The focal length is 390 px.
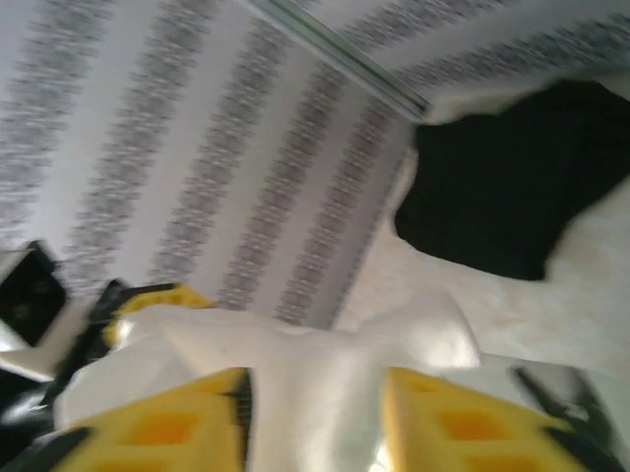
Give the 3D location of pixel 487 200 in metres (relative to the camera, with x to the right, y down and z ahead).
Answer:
(0.237, -0.055, 0.529)

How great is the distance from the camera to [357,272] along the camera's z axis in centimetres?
80.3

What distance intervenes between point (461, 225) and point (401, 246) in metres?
0.179

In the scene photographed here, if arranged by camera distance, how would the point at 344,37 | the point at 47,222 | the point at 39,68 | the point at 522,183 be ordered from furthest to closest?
the point at 344,37
the point at 47,222
the point at 39,68
the point at 522,183

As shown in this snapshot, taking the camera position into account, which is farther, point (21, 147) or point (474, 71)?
point (474, 71)

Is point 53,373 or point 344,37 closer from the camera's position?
point 53,373

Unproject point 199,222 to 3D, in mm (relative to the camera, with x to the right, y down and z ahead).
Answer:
(-212, -32, 707)

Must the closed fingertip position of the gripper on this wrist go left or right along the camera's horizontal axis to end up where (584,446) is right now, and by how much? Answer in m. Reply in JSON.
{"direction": "right", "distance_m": 0.040}

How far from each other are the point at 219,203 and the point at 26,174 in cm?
29.4

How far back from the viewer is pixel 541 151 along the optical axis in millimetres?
476

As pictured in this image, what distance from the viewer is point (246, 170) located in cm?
72.1

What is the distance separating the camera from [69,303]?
0.234m

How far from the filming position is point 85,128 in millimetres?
594

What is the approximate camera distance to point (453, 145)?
0.600m

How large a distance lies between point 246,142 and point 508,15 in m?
0.445

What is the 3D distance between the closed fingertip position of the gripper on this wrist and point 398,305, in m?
0.606

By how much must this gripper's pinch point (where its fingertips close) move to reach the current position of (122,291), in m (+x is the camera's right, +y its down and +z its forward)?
(-0.127, -0.002, 0.159)

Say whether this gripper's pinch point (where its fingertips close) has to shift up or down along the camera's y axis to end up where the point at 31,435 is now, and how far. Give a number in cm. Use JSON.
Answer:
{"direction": "down", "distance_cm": 10.2}

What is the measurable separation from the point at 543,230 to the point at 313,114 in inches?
18.26

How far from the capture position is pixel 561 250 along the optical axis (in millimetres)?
476

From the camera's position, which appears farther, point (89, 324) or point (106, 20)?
point (106, 20)

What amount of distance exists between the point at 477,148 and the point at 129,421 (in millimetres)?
587

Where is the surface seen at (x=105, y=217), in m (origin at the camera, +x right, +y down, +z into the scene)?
(-0.347, -0.037, 0.638)

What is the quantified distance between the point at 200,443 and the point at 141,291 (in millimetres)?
203

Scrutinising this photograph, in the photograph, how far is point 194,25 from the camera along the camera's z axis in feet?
2.047

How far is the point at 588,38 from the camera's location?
1.485 ft

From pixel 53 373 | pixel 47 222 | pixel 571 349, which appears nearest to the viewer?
pixel 53 373
